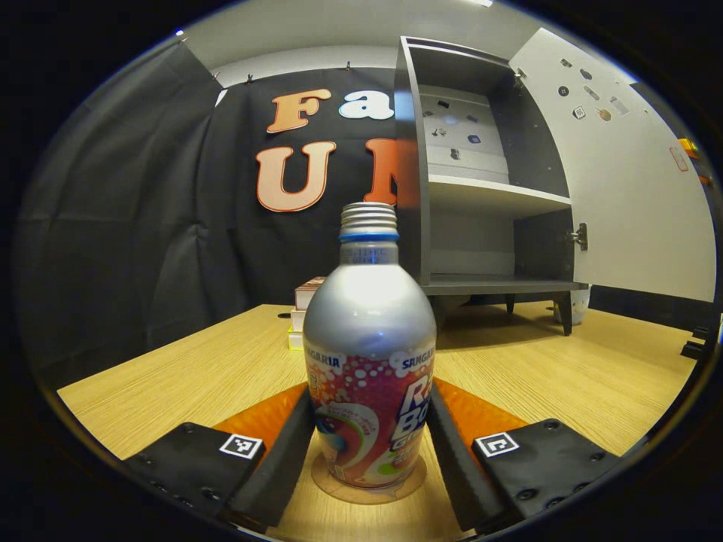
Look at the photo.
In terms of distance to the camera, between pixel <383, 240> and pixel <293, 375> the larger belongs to pixel <293, 375>.
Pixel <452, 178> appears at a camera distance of 34.9cm.
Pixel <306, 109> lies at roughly 76.0cm from the camera.
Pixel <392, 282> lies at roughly 9.3cm from the camera.
